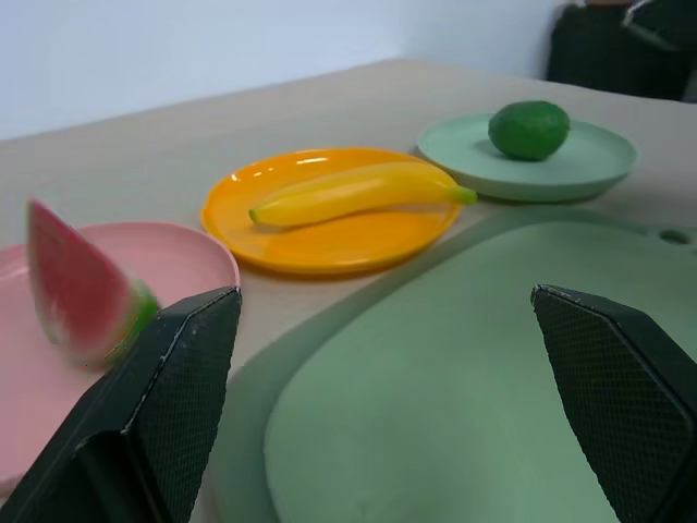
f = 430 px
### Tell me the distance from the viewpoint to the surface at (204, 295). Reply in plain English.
The surface at (204, 295) is at a depth of 8.9 cm.

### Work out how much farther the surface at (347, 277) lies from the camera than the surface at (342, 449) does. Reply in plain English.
The camera's distance to the surface at (347, 277) is greater than its distance to the surface at (342, 449) by 10.5 cm.

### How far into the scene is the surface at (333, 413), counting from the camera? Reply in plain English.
The camera sees the surface at (333, 413) at a depth of 18.9 cm.

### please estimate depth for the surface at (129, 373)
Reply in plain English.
The camera is separated from the surface at (129, 373) by 6.3 cm.

